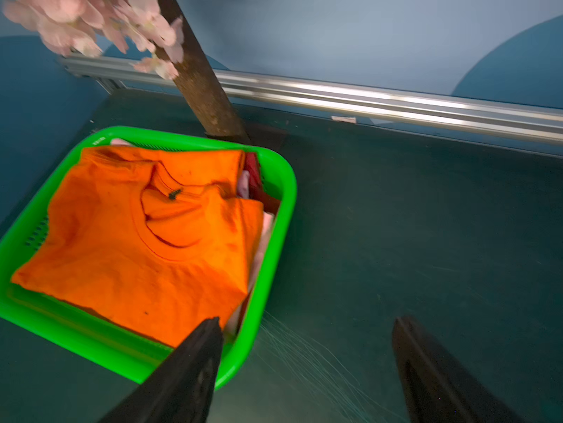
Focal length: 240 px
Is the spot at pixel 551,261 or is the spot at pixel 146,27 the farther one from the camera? the spot at pixel 551,261
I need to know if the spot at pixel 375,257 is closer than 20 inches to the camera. yes
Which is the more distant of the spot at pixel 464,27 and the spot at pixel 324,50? the spot at pixel 324,50
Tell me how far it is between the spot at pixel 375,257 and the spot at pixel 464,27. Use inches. about 11.0 inches
